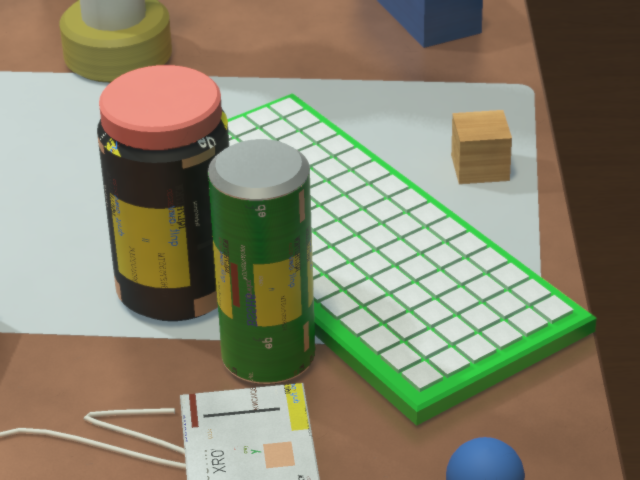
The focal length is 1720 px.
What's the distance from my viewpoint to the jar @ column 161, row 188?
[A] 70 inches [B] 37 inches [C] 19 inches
[B]
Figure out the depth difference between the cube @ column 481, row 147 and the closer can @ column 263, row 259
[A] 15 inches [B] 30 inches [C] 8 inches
[C]
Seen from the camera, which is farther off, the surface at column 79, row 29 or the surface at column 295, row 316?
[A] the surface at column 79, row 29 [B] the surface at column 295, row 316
[A]
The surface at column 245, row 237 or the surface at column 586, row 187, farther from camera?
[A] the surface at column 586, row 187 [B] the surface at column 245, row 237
[A]
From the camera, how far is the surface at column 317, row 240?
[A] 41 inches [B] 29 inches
[A]
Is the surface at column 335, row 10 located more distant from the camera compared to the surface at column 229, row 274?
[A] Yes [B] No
[A]
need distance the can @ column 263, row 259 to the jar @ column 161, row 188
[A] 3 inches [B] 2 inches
[A]
